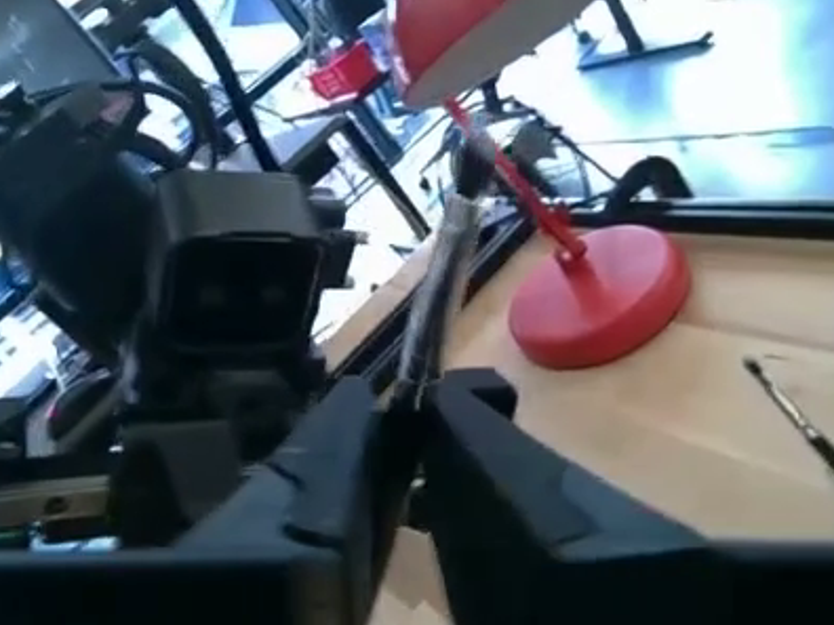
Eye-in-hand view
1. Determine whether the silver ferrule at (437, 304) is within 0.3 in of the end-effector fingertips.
no
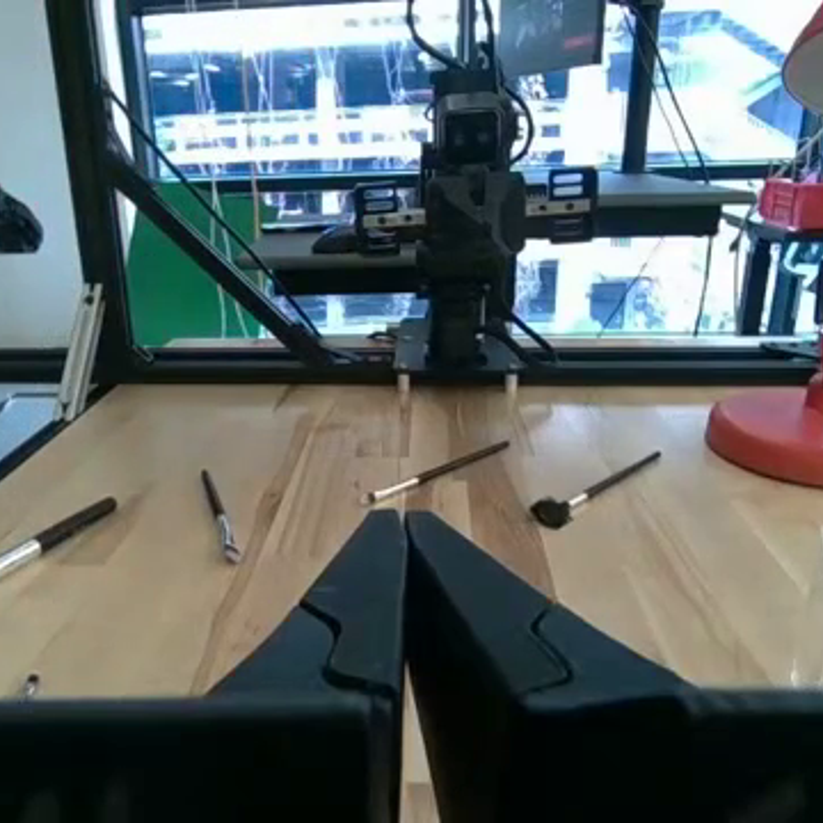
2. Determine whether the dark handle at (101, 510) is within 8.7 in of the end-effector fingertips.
no
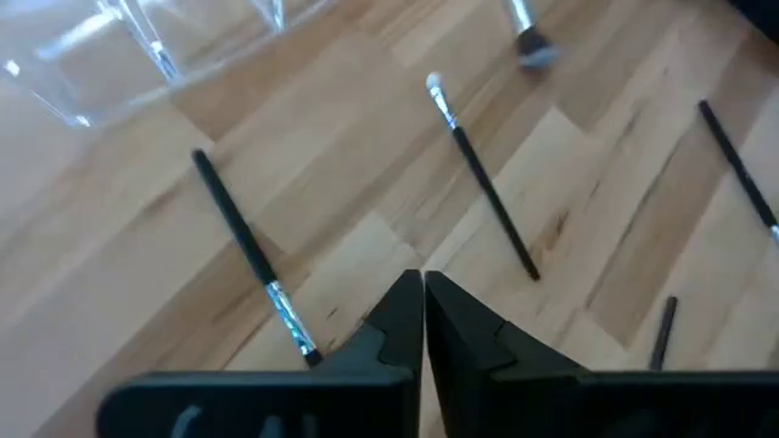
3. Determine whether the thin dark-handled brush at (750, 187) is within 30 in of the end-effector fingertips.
yes
